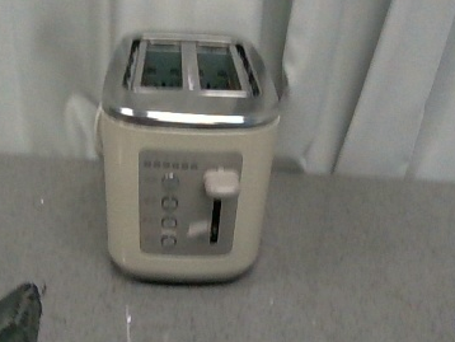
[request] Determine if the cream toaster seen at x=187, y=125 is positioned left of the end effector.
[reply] Yes
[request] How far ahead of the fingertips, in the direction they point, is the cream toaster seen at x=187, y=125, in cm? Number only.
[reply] 29.7
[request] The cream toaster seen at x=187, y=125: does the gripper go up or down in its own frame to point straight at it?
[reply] down
